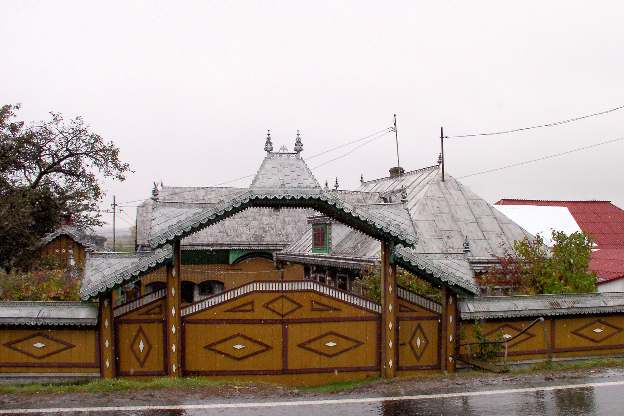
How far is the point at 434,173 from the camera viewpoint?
25.6 m

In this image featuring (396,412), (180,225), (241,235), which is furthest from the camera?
(241,235)

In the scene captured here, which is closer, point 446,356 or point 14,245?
point 446,356

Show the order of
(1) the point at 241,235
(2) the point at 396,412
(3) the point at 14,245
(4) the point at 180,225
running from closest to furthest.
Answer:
1. (2) the point at 396,412
2. (4) the point at 180,225
3. (3) the point at 14,245
4. (1) the point at 241,235

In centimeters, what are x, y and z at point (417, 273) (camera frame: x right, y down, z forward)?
(256, 160, 1159)

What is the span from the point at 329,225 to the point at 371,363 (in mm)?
11057

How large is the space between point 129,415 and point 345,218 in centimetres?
618

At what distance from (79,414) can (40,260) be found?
1820 cm

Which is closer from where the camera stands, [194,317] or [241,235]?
[194,317]

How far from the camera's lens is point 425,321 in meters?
11.8

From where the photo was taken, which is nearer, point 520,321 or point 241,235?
point 520,321

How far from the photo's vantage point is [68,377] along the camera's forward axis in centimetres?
1085

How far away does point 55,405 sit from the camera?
885 centimetres

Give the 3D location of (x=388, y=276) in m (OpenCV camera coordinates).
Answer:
(1.87, 1.67, 11.55)

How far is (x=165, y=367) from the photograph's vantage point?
36.4 feet

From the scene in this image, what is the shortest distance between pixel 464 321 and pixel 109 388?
829cm

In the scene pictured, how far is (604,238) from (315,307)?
2794cm

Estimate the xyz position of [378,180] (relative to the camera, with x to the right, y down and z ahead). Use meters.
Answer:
(4.45, -1.83, 32.03)

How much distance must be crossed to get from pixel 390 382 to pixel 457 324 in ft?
7.64

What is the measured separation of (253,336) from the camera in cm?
1141

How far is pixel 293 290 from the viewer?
11508 millimetres

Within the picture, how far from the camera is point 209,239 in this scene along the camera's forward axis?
96.6 ft

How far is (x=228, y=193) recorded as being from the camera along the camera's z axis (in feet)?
111
